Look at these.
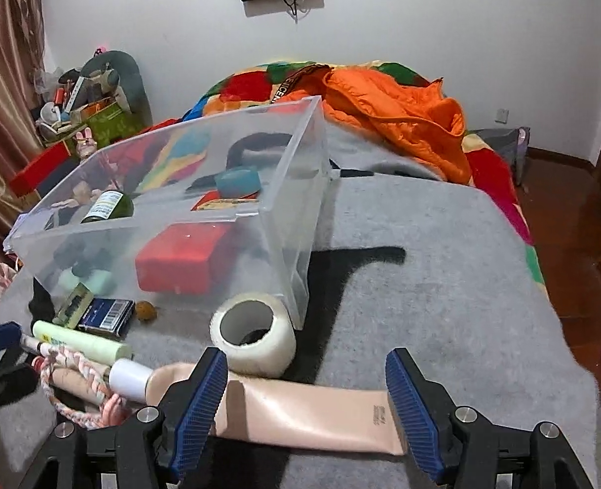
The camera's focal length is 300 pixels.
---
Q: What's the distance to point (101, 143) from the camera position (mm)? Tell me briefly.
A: That's 1400 mm.
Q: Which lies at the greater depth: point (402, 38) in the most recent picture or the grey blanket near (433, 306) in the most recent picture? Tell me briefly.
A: Point (402, 38) in the most recent picture, by depth.
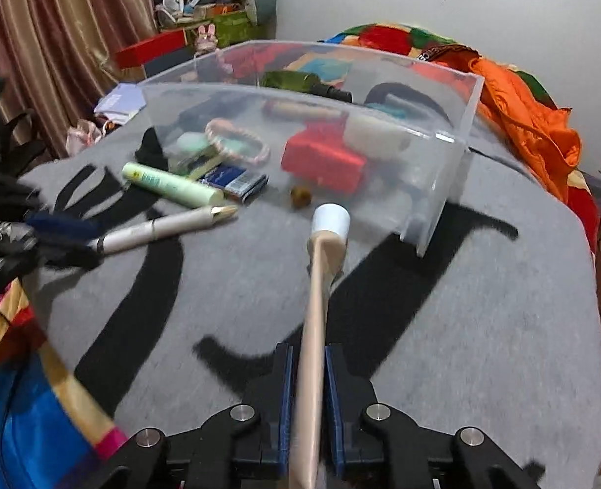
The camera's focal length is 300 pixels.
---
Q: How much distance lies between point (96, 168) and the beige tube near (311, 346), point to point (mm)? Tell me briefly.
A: 289 mm or so.
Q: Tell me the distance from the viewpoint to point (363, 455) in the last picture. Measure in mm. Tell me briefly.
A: Maybe 59 mm.
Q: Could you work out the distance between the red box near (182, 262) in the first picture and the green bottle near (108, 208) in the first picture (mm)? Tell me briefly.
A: Roughly 151 mm.
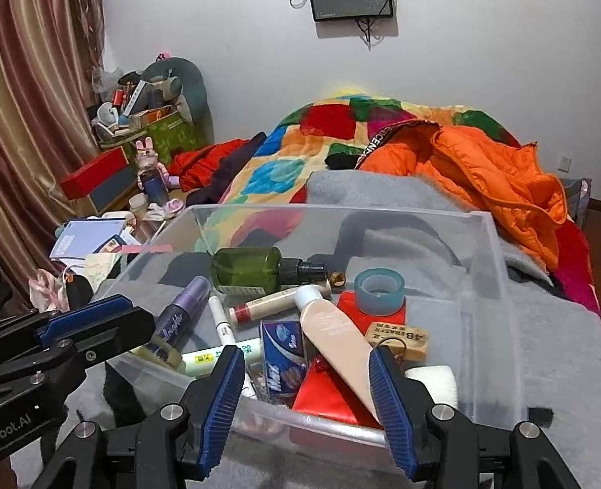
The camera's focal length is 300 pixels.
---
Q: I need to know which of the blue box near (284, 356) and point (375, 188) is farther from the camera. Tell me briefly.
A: It's point (375, 188).
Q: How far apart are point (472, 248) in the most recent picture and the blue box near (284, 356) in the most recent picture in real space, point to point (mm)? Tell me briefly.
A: Straight line: 153 mm.
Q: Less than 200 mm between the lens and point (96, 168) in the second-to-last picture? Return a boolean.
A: false
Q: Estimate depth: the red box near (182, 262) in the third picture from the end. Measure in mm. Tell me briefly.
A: Somewhere near 144 mm.
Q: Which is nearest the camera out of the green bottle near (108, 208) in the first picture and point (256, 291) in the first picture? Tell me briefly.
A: Point (256, 291) in the first picture.
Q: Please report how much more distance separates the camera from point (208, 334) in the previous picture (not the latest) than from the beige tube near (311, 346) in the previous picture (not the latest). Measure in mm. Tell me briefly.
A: Something like 33 mm.
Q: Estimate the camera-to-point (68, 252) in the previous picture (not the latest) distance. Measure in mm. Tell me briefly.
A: Roughly 148 mm.
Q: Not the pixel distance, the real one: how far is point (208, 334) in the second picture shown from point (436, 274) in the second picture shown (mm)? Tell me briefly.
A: Around 127 mm, point to point.
